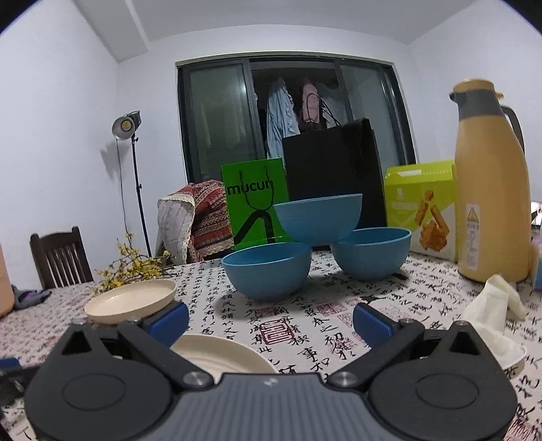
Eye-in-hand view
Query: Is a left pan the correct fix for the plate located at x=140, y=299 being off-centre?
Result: yes
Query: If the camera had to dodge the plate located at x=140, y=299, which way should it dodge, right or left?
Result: right
